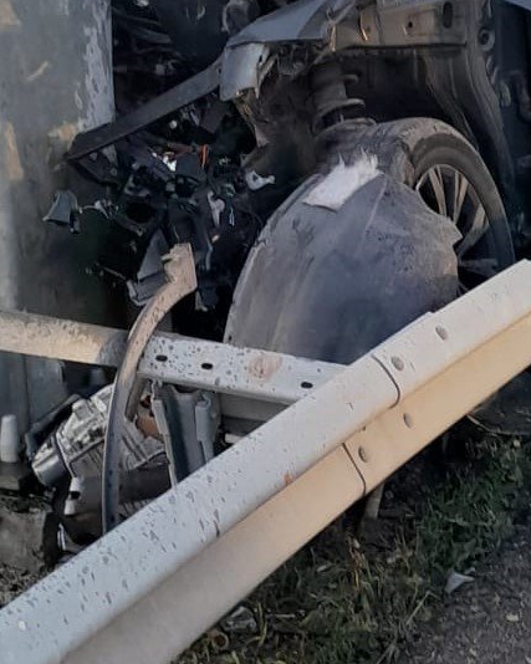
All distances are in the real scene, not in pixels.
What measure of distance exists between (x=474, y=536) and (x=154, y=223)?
1.09 metres

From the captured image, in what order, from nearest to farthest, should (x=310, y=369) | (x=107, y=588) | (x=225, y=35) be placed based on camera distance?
(x=107, y=588), (x=310, y=369), (x=225, y=35)

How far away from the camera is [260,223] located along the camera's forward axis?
13.8ft

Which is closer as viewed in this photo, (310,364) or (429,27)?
(310,364)

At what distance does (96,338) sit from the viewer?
12.0ft

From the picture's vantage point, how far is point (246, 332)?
12.9 ft

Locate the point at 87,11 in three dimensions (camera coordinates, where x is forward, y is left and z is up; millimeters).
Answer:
(4233, 463, 831)

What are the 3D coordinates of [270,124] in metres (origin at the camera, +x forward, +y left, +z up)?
(4.31, -0.01, 0.54)

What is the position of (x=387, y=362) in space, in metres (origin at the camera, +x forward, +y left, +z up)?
(3.18, -0.23, -0.06)

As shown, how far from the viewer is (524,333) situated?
3735mm

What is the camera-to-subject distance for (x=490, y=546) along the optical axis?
3.83 meters

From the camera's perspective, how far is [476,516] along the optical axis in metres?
3.95

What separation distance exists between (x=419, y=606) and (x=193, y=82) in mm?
1422

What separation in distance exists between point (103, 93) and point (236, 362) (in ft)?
3.62

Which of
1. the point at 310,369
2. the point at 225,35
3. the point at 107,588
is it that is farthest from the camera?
the point at 225,35

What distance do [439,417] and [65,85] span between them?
1408mm

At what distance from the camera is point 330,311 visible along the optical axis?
3.89m

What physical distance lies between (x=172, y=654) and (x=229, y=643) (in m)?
0.91

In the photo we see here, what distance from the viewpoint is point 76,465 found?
3.91 m

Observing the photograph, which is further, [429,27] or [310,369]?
[429,27]

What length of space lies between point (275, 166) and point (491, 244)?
703mm

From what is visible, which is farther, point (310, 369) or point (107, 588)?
point (310, 369)

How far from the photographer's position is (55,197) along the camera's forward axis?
13.7 feet
